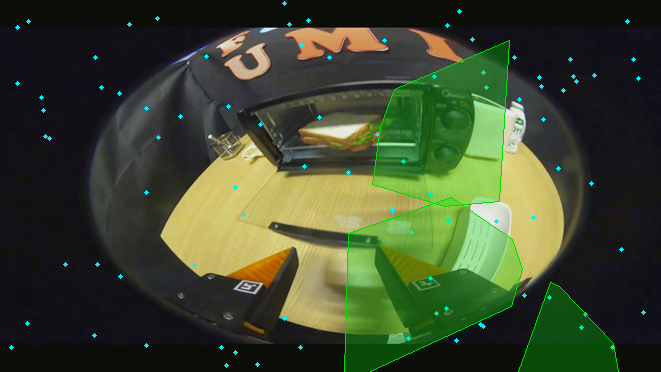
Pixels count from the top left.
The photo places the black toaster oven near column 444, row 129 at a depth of 17.3 centimetres.
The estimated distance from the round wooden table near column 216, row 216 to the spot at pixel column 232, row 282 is 37.1 centimetres.
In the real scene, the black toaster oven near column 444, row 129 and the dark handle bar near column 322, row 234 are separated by 24.5 centimetres, point to point.
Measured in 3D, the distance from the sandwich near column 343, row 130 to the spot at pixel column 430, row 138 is 12.9 centimetres.
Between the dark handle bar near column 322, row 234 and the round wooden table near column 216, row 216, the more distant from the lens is the round wooden table.
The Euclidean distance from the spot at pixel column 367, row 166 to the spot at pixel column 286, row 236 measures 19.7 centimetres.
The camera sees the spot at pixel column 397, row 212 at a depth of 24.5 centimetres.
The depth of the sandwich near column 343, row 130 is 24.6 centimetres.
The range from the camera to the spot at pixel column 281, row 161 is 35.9 centimetres.
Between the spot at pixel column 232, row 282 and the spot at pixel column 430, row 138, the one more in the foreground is the spot at pixel column 232, row 282.
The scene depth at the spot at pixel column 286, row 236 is 26.8 centimetres.
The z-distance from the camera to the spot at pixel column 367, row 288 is 18.6 centimetres.
